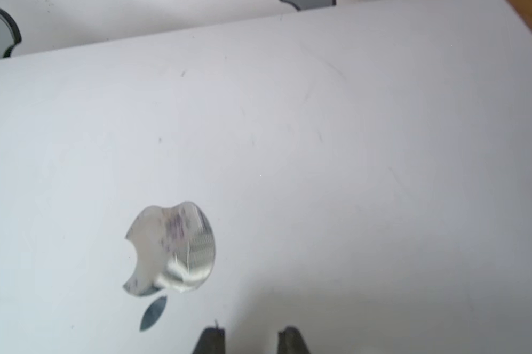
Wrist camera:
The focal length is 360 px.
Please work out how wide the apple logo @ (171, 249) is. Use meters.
0.028m
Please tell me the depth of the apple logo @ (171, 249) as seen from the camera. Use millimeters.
123mm
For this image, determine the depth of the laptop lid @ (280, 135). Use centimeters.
13.7cm
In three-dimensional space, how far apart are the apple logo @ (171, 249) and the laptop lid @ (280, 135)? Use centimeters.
5.5cm
